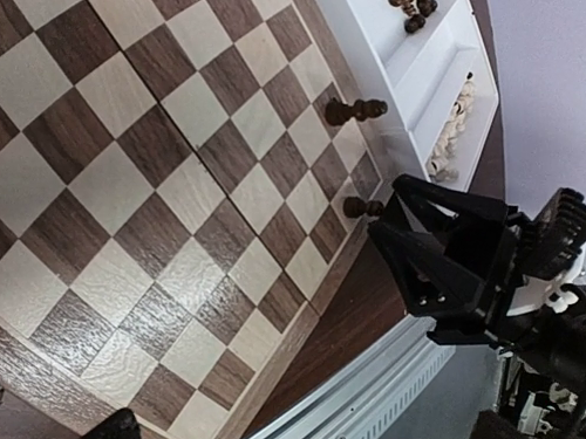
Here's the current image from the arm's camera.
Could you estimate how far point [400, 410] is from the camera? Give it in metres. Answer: 0.422 m.
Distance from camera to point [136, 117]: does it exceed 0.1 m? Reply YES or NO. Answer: YES.
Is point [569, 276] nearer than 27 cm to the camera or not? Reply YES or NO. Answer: YES.
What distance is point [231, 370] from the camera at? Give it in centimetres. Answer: 21.4 cm.
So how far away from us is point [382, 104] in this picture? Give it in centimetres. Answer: 23.5 cm.
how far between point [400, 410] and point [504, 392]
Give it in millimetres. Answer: 690 mm.
